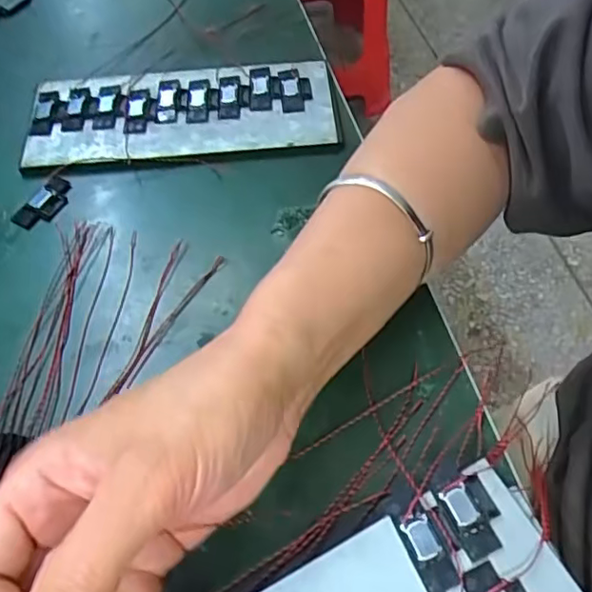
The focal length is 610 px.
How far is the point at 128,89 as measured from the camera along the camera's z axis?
1.341 ft

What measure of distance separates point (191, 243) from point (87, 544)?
212 mm

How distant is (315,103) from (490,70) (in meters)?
0.135

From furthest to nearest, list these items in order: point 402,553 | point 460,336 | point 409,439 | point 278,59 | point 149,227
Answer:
point 460,336 → point 278,59 → point 149,227 → point 409,439 → point 402,553

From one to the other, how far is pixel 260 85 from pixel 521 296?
928 mm

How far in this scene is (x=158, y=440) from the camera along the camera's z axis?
18.5 cm

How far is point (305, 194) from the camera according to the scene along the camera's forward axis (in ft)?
1.256

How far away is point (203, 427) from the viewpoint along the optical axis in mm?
192

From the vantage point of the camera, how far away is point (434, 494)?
25.6cm

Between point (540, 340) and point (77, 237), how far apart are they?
0.995 meters

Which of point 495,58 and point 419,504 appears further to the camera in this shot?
point 495,58

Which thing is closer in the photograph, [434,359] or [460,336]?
[434,359]

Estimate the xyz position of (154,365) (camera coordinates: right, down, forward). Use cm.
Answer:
(-7.2, 3.5, 31.2)

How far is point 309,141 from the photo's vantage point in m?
0.385

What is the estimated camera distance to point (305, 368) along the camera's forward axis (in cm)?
23.3

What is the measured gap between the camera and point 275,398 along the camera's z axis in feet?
0.701

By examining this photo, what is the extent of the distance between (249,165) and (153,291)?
0.344ft

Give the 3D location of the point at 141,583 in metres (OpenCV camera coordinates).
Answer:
(-0.054, 0.100, 0.213)

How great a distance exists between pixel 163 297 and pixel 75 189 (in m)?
0.103

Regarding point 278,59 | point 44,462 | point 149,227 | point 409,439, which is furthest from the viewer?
point 278,59

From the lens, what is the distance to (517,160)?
296 mm

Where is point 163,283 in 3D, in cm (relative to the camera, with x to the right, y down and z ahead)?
(-7.4, -0.7, 33.9)

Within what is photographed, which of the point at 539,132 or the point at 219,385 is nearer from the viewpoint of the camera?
the point at 219,385
